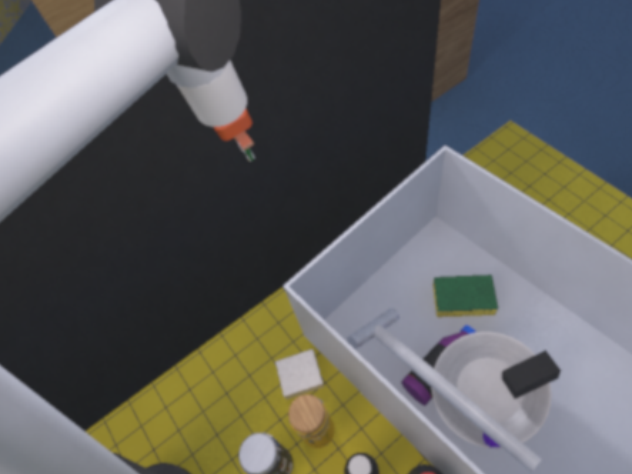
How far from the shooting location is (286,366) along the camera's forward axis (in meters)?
0.887

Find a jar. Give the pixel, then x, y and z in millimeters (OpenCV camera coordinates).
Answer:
[266, 459], at (-73, 328, 696)

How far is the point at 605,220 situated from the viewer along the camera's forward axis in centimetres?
98.8

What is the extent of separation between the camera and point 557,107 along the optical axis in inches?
88.78

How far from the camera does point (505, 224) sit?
87.4cm

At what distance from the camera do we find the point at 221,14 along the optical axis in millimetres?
505

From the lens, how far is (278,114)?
1.068 meters

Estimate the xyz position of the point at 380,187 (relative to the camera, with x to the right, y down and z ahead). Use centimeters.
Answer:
(21.4, -16.3, 156.3)

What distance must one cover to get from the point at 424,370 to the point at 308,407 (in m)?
0.199

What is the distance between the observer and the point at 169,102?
878 millimetres

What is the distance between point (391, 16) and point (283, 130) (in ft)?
1.181

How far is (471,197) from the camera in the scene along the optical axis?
2.959 feet

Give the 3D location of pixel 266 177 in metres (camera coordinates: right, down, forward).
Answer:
(-0.123, -0.147, 1.179)
